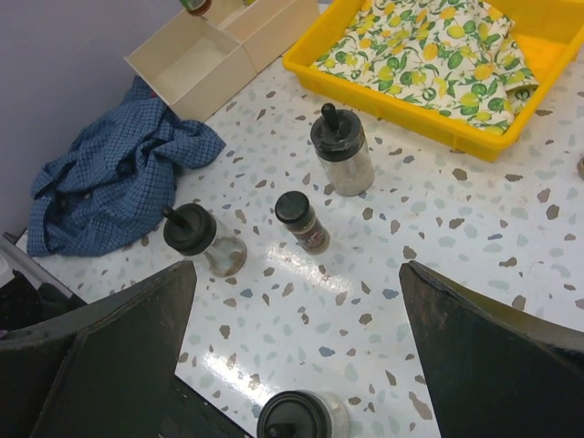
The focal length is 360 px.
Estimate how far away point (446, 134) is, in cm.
46.8
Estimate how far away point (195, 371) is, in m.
0.47
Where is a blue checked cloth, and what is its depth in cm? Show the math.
Pixel: (102, 195)
Edge pixels: (37, 256), (179, 119)
Size in the image = sqrt((179 - 37)^2 + (256 - 119)^2) = 197 px
Actual size: about 35.0 cm
Depth = focal length * actual size / size in the image = 360 * 35.0 / 197 = 64.0 cm
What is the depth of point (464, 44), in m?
0.48
